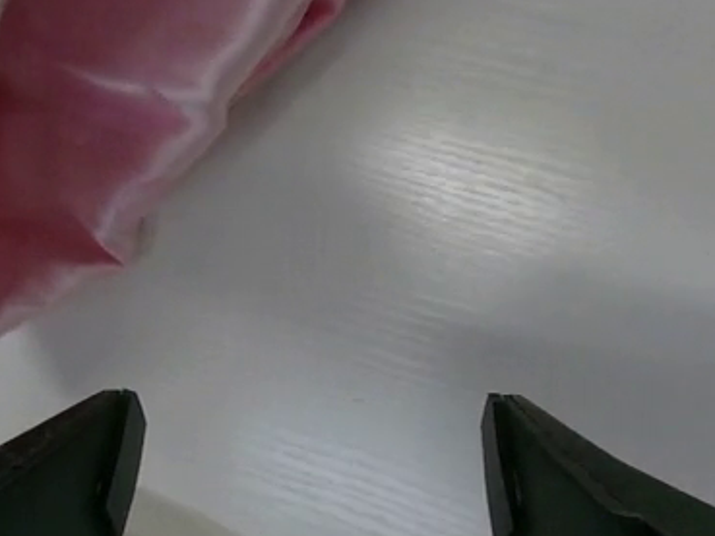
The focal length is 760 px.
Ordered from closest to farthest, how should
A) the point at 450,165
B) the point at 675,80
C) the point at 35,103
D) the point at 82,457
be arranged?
the point at 82,457 → the point at 675,80 → the point at 450,165 → the point at 35,103

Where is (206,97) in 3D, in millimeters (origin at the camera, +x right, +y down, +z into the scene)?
(-50, -56, 253)

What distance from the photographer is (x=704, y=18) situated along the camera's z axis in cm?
22.1

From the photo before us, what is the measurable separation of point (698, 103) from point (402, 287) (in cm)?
10.6

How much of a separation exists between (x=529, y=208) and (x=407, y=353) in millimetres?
63

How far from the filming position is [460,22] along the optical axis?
0.247 metres

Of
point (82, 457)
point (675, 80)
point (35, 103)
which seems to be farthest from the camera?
point (35, 103)

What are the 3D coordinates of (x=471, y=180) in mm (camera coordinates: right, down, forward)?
(37, -28, 250)

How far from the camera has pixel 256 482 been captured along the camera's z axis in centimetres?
28.2

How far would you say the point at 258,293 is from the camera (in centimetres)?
28.0

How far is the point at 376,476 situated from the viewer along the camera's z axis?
26.5 centimetres

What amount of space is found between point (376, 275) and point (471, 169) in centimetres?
4.8

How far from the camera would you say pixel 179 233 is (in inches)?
11.38

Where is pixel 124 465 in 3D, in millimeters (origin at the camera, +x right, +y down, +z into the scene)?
(-44, 38, 142)

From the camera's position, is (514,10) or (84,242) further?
(84,242)

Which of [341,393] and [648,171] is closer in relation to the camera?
[648,171]

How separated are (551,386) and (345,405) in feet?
0.236

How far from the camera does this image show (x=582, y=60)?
9.22 inches

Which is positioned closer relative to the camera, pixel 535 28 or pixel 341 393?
pixel 535 28

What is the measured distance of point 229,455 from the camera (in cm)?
28.6

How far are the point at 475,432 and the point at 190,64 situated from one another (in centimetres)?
15.3

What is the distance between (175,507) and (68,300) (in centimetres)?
9.6

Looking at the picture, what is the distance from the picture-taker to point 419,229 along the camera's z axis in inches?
10.12
